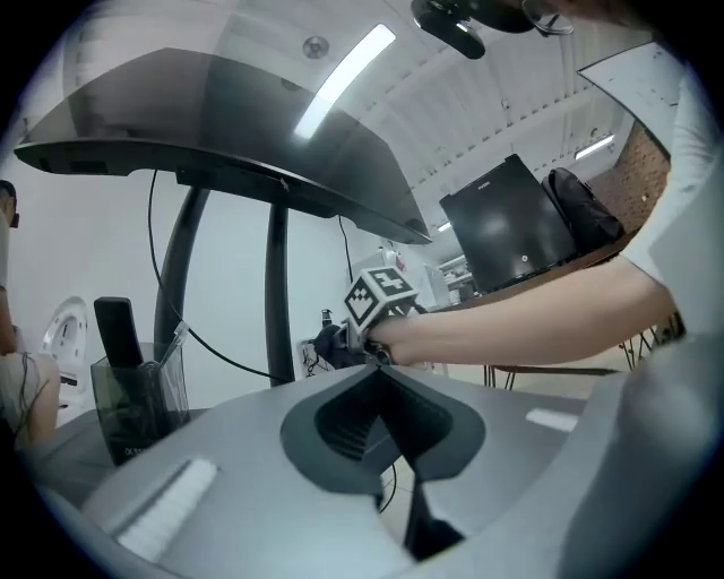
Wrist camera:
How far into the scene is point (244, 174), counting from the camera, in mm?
244 mm
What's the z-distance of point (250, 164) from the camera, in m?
0.235 m
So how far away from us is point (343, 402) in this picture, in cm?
7.4 cm
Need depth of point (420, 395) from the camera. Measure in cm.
7.1 cm
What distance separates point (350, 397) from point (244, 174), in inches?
15.0 in
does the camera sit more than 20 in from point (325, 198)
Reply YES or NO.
NO
